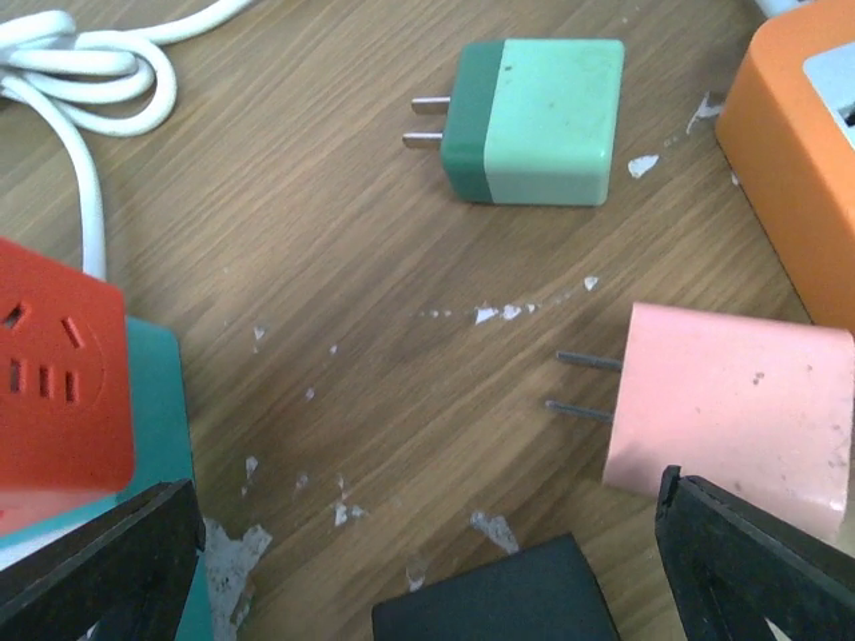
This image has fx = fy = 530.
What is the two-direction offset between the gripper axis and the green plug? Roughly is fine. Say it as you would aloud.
right: three centimetres, up: six centimetres
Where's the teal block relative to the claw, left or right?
left
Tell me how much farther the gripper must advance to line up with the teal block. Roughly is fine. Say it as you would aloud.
six centimetres
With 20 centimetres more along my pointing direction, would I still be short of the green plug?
no
